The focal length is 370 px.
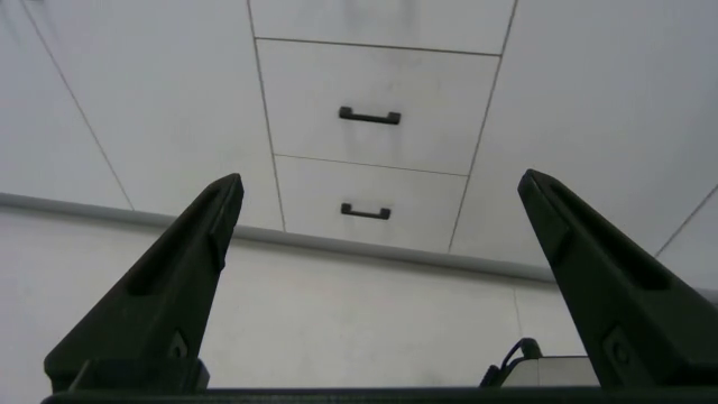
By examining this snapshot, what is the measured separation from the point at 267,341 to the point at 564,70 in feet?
2.383

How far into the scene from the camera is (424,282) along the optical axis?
0.872 metres

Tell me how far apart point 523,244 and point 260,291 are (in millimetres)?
588

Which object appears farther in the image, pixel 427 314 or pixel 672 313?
pixel 427 314

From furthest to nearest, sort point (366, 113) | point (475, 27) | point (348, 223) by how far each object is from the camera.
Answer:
1. point (348, 223)
2. point (366, 113)
3. point (475, 27)

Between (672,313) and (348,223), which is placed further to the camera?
(348,223)

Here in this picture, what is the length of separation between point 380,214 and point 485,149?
0.787 feet

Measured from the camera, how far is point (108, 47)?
63.8cm

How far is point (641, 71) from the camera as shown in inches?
20.00

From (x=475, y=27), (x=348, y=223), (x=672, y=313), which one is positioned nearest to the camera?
(x=672, y=313)

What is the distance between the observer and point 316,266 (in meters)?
0.902

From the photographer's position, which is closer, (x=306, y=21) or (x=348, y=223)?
(x=306, y=21)

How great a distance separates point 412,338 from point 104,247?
80.9 cm

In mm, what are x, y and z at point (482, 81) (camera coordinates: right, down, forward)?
(190, -195, 558)

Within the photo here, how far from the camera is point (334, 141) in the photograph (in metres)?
0.674

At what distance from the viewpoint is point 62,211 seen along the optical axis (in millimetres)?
1027

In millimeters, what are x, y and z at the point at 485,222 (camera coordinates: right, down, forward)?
(254, 28, 735)

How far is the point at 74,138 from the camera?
79.4 centimetres

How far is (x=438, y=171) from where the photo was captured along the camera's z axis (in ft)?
2.214

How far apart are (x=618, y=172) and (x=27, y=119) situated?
117.1cm

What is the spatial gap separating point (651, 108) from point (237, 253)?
2.878ft

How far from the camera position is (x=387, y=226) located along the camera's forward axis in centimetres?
78.7

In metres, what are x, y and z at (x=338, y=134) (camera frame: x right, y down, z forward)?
(-0.037, -0.135, 0.662)
